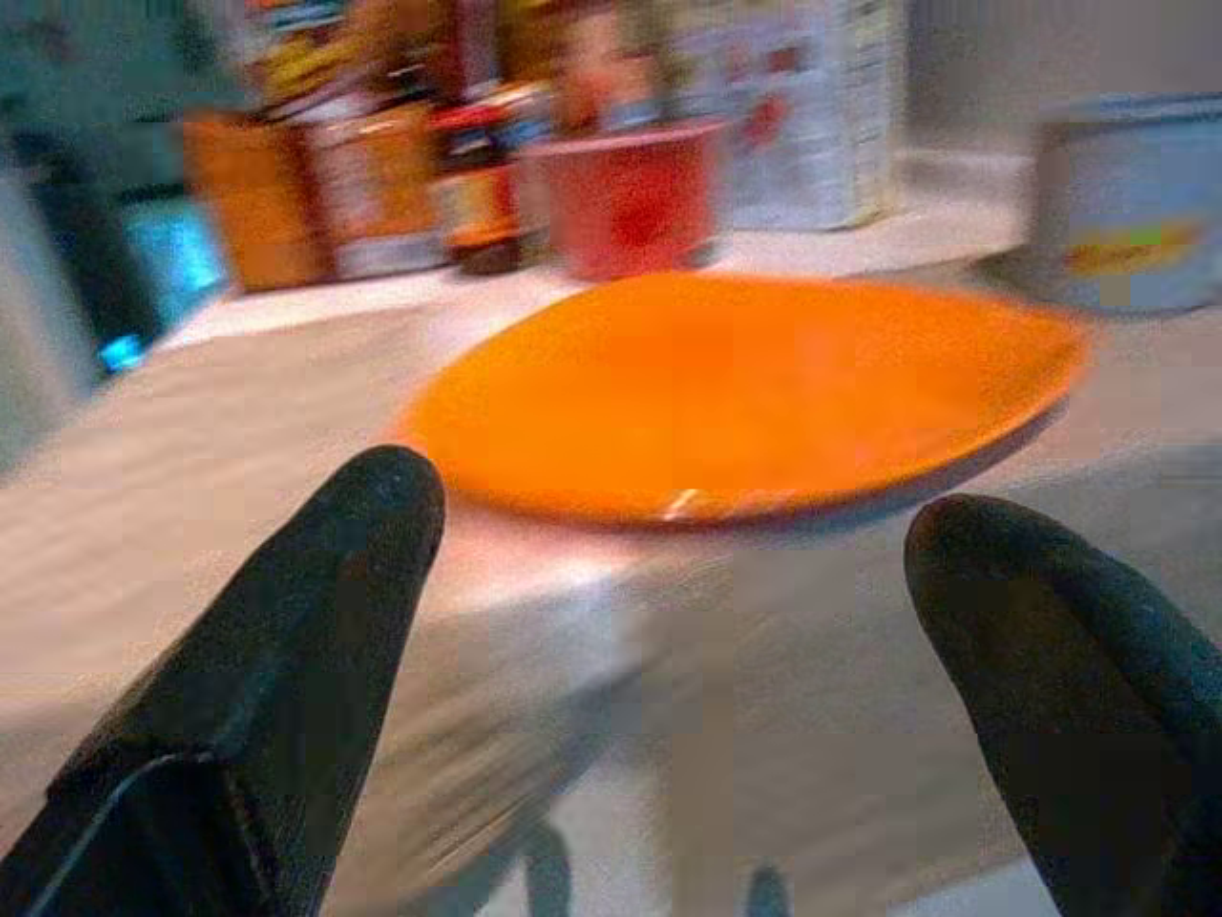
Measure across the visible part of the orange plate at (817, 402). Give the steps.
Physical size ≈ 20.1 cm
Opposite edges: (426, 390), (1042, 409)
Apparent size = sqrt((1042 - 426)^2 + (409 - 390)^2) = 616 px
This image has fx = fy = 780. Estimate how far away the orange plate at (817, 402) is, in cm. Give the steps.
Distance from the camera = focal length * physical size / apparent size = 780 * 20.1 / 616 = 25.5 cm
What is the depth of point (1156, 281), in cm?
30.0
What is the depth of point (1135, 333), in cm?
28.7
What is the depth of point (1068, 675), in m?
0.072
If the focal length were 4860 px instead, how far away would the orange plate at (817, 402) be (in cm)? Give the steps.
Distance from the camera = focal length * physical size / apparent size = 4860 * 20.1 / 616 = 158.6 cm
